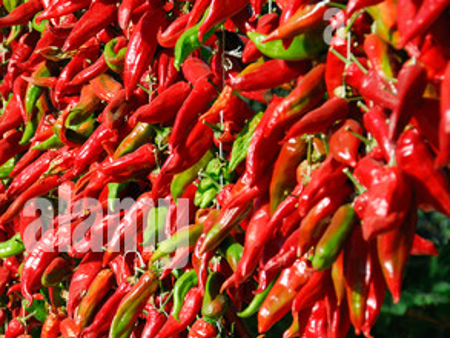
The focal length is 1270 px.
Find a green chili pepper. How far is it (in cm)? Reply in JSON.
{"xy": [295, 48], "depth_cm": 152.4}
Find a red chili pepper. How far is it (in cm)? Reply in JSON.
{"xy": [407, 96], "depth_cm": 135.6}
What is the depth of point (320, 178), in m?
1.475
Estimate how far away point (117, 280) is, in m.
1.923
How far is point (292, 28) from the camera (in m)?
1.483
